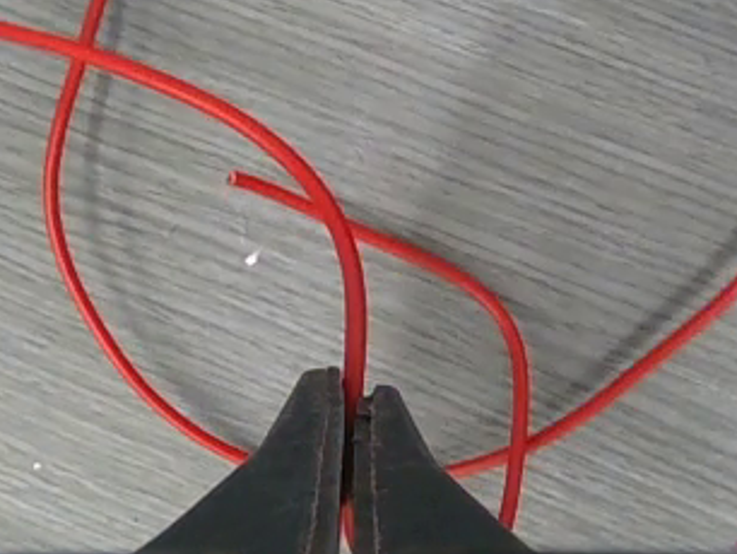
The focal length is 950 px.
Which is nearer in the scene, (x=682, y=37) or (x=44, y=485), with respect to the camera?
(x=682, y=37)

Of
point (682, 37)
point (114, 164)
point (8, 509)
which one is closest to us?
point (682, 37)

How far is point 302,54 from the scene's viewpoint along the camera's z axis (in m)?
0.20

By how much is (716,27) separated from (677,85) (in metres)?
0.01

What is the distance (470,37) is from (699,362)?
0.268 ft

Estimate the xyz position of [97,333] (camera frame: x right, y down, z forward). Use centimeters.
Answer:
(-6.1, 1.3, 21.3)

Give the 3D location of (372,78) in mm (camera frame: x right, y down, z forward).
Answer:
(1, -41, 197)

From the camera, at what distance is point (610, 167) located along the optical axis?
19.1cm

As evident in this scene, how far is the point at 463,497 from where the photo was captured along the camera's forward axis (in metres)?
0.10

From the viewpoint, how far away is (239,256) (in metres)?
0.21

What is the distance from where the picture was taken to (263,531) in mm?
86

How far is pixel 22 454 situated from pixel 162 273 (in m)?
0.06

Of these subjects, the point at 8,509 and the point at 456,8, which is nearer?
the point at 456,8

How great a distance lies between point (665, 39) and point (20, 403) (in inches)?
6.59

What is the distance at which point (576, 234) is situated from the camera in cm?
19.5

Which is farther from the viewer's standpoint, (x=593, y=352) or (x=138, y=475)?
(x=138, y=475)

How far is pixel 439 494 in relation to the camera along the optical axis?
0.316 ft

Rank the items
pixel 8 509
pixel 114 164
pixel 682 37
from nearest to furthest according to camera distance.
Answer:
pixel 682 37 → pixel 114 164 → pixel 8 509

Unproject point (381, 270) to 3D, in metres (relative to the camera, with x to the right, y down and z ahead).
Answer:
(0.003, -0.001, 0.204)

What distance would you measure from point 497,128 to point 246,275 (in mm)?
63

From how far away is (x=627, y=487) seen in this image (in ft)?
0.67

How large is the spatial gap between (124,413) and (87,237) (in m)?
0.04

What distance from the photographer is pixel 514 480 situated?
0.668ft
